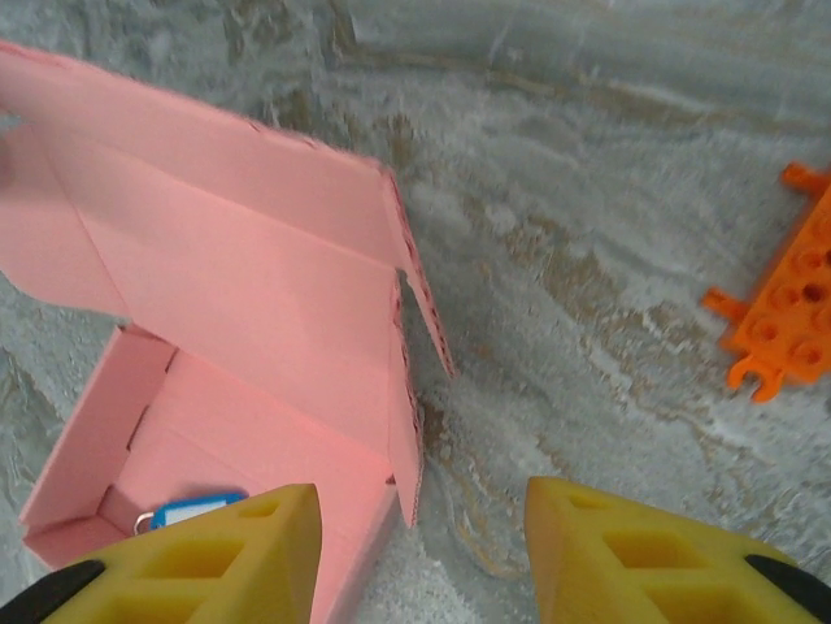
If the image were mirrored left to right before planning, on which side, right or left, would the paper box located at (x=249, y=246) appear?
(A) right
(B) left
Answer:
(A) right
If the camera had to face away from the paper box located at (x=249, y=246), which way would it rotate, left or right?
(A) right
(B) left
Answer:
(A) right
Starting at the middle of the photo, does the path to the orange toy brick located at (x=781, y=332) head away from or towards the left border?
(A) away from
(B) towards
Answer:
(A) away from
